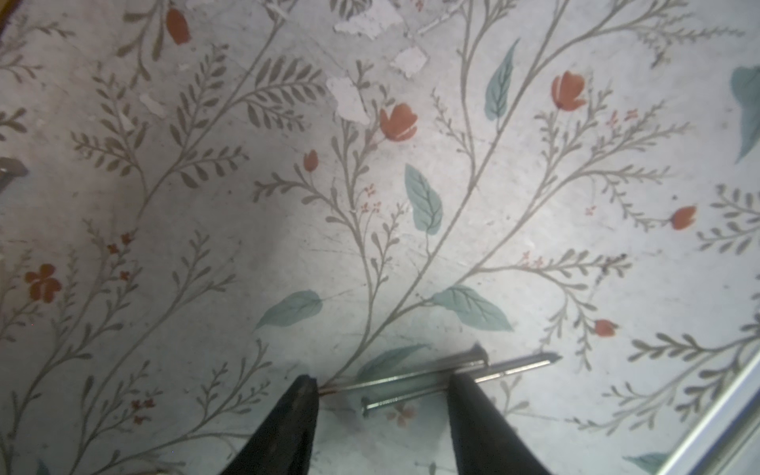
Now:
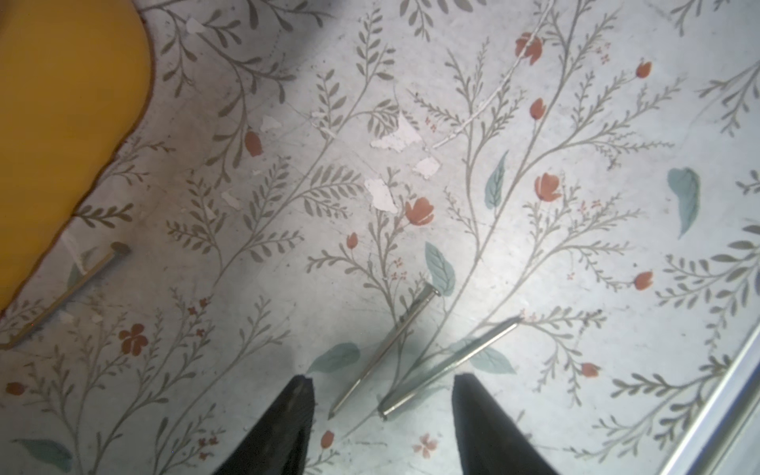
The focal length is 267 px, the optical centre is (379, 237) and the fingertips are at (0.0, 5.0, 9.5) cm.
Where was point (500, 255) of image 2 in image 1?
[501, 182]
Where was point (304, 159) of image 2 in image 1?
[246, 48]
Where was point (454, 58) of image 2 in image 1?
out of view
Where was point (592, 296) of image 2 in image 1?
[616, 236]
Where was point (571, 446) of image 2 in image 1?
[575, 417]
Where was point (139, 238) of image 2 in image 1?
[39, 155]
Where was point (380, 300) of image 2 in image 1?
[347, 239]
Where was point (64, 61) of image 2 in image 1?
out of view
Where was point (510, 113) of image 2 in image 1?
out of view
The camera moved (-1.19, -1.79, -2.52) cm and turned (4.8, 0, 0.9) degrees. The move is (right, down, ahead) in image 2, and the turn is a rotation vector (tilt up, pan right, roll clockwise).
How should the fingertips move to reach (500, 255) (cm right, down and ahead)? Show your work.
Match in image 1: (501, 182)
Lens distortion: small, but non-square pixels can throw off triangulation
Depth ≈ 11.7 cm
Right of the camera = (x − centre x) × depth ÷ focal length = (500 − 379) × 11.7 ÷ 267 = 5.3 cm
Down from the camera = (y − centre y) × depth ÷ focal length = (255 − 237) × 11.7 ÷ 267 = 0.8 cm
Offset = (right, down, depth) − fingertips = (5.3, 0.8, 11.7) − (0.0, 5.0, 9.5) = (5.3, -4.2, 2.2) cm
Between the fingers? no
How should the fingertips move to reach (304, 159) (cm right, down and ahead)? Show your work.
Match in image 1: (246, 48)
Lens distortion: small
Without the rotation = (246, 48) rotated by (-4.8, 0, -0.9) degrees = (250, 82)
Disparity in y = 82 − 159 = -77 px
Pixels from centre = 82 − 237 = -155 px
Depth = (focal length × move down − pixels from centre × move ahead) ÷ disparity = (267 × (-1.79) − (-155) × (-2.52)) ÷ (-77) = (-477.93 − 390.6) ÷ (-77) = -868.53 ÷ (-77) = 11.3 cm
Right of the camera ≈ -3.2 cm
Down from the camera ≈ -3.1 cm
Offset = (right, down, depth) − fingertips = (-3.2, -3.1, 11.3) − (0.0, 5.0, 9.5) = (-3.2, -8.1, 1.8) cm
Between the fingers? no
